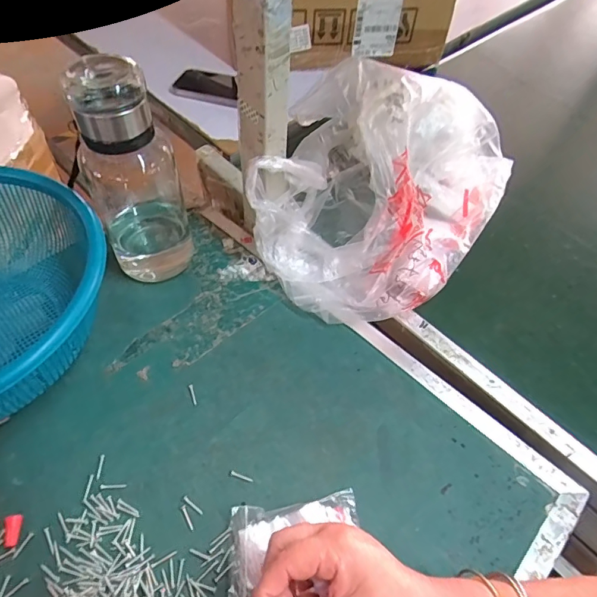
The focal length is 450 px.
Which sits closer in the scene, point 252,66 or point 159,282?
point 252,66

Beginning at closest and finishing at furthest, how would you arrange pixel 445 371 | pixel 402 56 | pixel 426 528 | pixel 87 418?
pixel 426 528, pixel 87 418, pixel 445 371, pixel 402 56

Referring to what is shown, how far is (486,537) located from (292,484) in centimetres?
16.7

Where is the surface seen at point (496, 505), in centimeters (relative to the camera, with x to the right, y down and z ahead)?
(17.3, 18.1, 39.1)

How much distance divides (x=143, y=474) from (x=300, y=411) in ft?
0.493

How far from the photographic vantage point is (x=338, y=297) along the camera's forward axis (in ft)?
1.612

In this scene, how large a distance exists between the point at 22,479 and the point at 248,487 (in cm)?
19.4

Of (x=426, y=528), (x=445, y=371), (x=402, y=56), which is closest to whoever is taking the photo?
(x=426, y=528)

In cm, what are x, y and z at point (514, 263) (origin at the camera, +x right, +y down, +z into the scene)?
(26.4, -4.3, 54.7)

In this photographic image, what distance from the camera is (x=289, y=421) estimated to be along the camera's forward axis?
42.6 cm

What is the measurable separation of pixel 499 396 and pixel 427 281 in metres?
0.137

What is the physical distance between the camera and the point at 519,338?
0.496 m

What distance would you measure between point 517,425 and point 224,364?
0.295 metres

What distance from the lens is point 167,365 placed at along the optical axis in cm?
45.5

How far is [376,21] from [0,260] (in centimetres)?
67.9

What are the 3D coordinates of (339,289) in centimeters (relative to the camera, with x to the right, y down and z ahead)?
(4.5, -1.0, 49.8)

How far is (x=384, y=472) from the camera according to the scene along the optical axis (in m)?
0.400

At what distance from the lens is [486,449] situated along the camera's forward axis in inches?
16.58

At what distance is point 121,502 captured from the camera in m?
0.377

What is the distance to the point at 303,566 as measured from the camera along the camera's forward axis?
276mm

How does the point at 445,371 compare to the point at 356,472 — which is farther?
the point at 445,371

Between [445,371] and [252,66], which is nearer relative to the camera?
[252,66]

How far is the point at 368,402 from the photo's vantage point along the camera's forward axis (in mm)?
442
